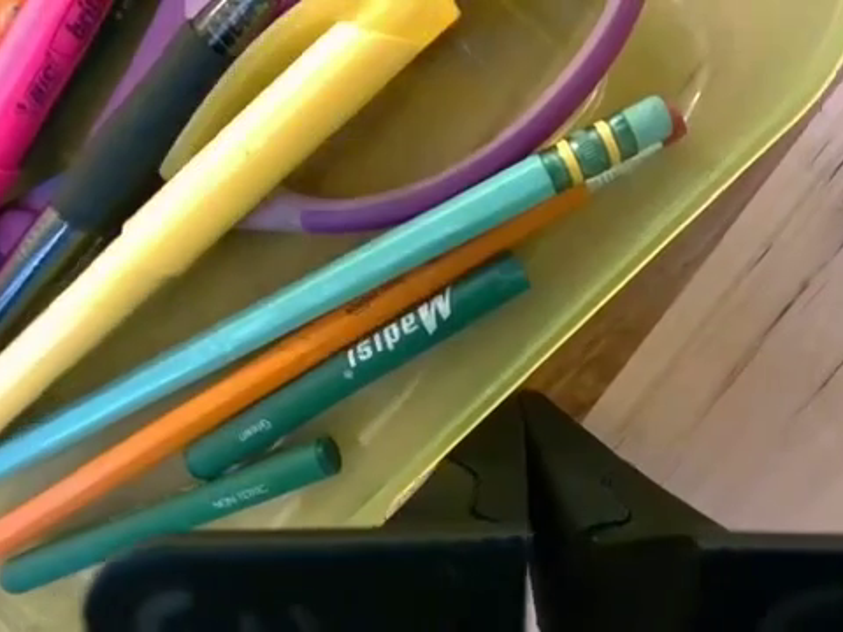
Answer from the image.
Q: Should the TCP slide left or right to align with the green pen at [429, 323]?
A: left
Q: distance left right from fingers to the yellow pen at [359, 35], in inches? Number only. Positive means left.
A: +1.0
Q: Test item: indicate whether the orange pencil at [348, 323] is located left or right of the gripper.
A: left
